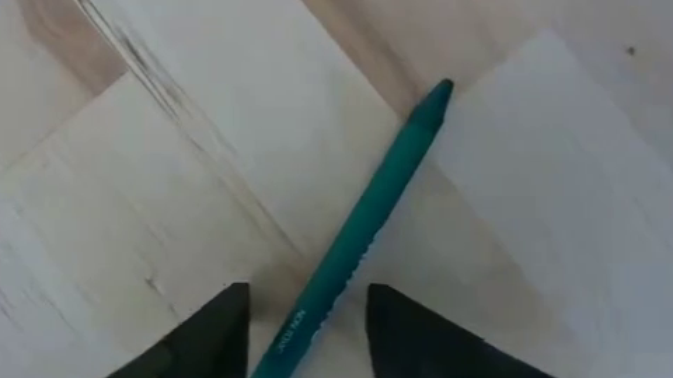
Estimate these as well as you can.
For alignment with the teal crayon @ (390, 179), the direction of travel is right.
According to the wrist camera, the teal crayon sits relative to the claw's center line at 0.031 meters up.
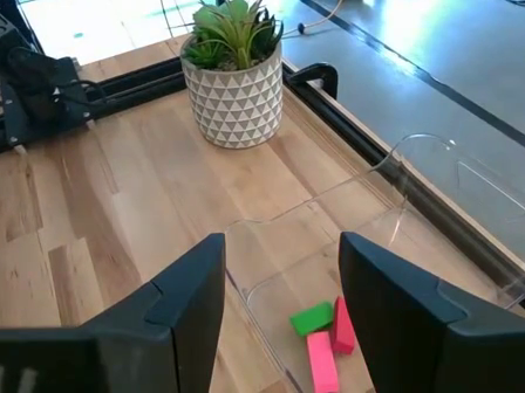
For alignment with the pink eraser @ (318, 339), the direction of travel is right.
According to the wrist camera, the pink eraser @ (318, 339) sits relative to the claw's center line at 0.205 meters down.
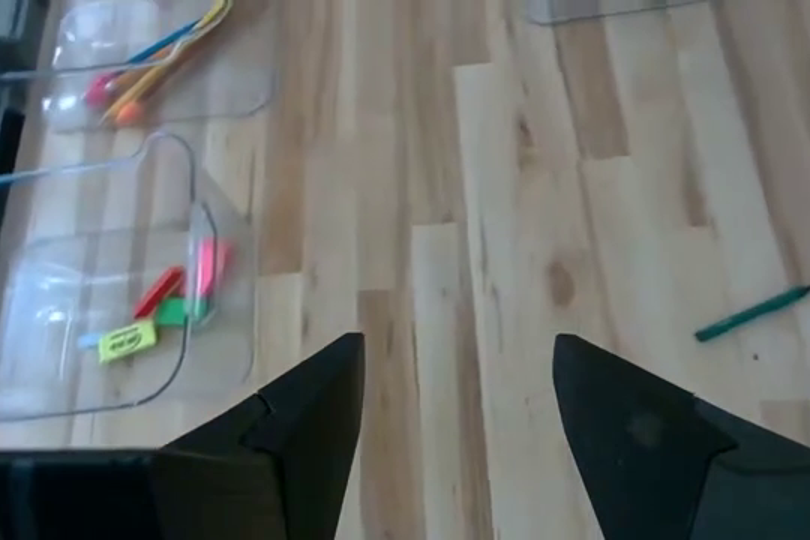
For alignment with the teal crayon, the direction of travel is right.
